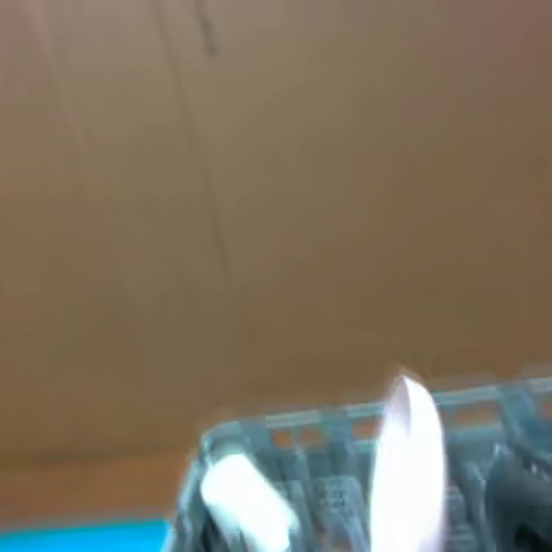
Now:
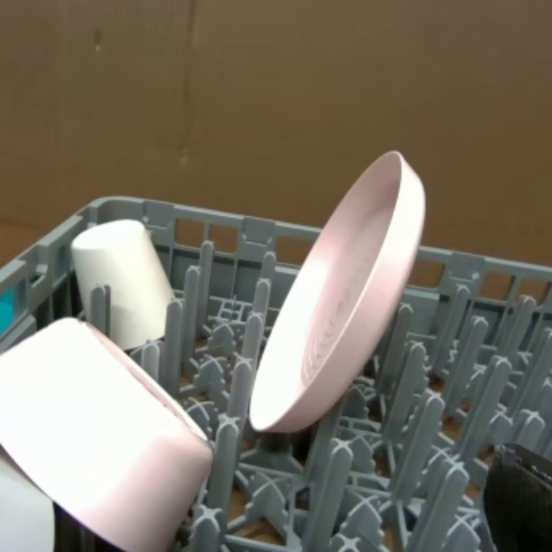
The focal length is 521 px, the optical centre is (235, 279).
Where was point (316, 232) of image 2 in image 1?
[379, 407]
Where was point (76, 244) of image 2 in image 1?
[203, 491]
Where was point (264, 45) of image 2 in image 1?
[286, 265]
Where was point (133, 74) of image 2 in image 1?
[196, 317]
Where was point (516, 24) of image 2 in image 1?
[473, 183]
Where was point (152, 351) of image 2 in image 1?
out of view
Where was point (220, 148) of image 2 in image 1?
[281, 346]
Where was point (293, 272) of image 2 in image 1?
[375, 444]
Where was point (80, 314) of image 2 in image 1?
[223, 540]
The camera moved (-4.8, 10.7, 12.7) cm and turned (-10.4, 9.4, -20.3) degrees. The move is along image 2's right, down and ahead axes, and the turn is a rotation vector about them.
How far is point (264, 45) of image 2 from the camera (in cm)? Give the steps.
Match in image 1: (286, 265)
Lens distortion: small
Corrected for the turn = (286, 265) rotated by (10.4, -9.4, 20.3) degrees = (221, 175)
Shift in y = 175 − 45 = 130 px
Pixels from centre = 175 − 279 = -104 px
Depth = (focal length × move down − pixels from centre × move ahead) / shift = (521 × 10.7 − (-104) × 12.7) / 130 = (5574.7 − (-1320.8)) / 130 = 6895.5 / 130 = 53.0 cm
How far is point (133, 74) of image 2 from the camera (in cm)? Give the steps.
Match in image 1: (196, 317)
Lens distortion: small
Corrected for the turn = (196, 317) rotated by (10.4, -9.4, 20.3) degrees = (115, 192)
Shift in y = 192 − 74 = 118 px
Pixels from centre = 192 − 279 = -87 px
Depth = (focal length × move down − pixels from centre × move ahead) / shift = (521 × 10.7 − (-87) × 12.7) / 118 = (5574.7 − (-1104.9)) / 118 = 6679.6 / 118 = 56.6 cm
